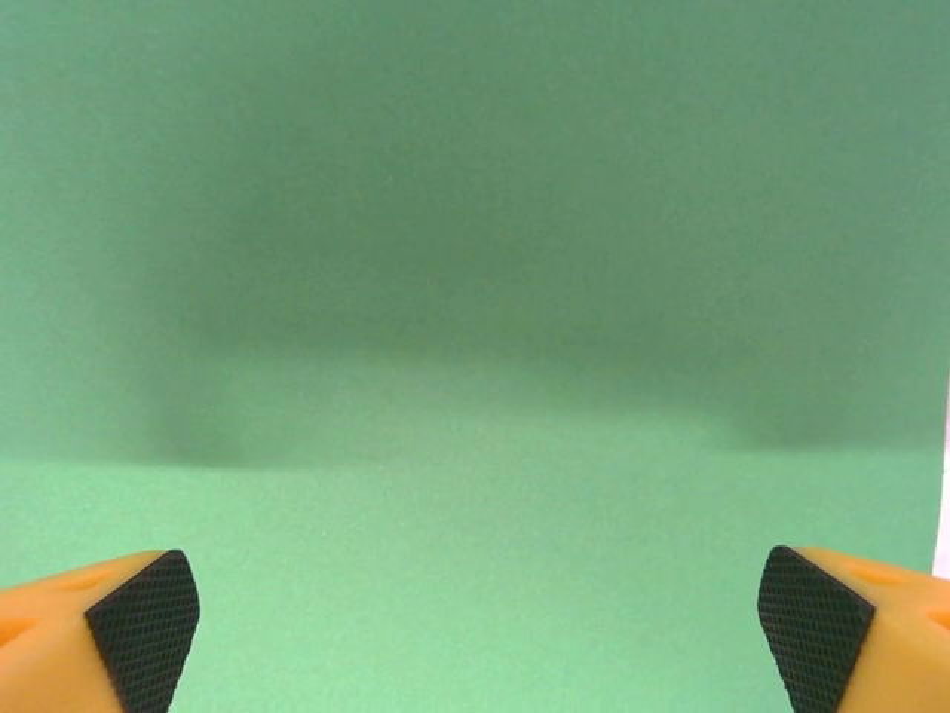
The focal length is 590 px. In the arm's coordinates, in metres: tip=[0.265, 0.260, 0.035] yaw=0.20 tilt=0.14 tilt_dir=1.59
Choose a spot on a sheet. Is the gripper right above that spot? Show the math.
Sheet: pixel (475, 297)
Spot straight below the gripper: (473, 492)
Offset right in the picture: about 0.001 m
Offset up in the picture: about 0.040 m
Picture right, in the arm's axes = (cos(yaw), sin(yaw)) = (cos(0.20), sin(0.20)) = (0.980, 0.199)
Picture up, in the arm's axes = (-sin(yaw), cos(yaw)) = (-0.199, 0.980)
Move = offset right * picture right + offset up * picture up = 0.001 * (0.980, 0.199) + 0.040 * (-0.199, 0.980) = (-0.007, 0.039) m
New position = tip + move = (0.265, 0.260) + (-0.007, 0.039) = (0.258, 0.299) m
Length of the move = sqrt((-0.007)^2 + 0.039^2) = 0.040 m
Lined up (within 0.02 m)? 0.040 >= 0.02, so no
